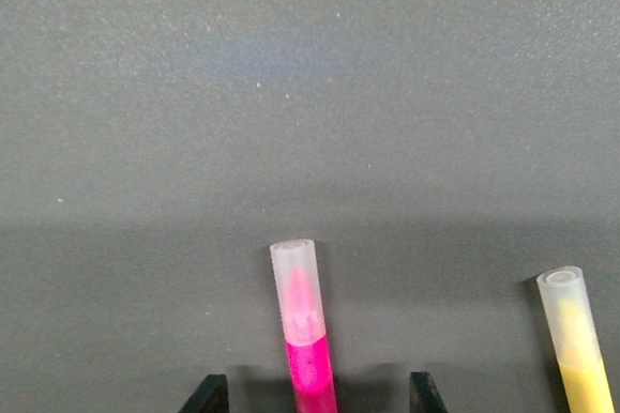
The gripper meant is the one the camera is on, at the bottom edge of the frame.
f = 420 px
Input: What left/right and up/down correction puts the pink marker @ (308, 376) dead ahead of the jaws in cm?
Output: left by 0.3 and up by 1.9
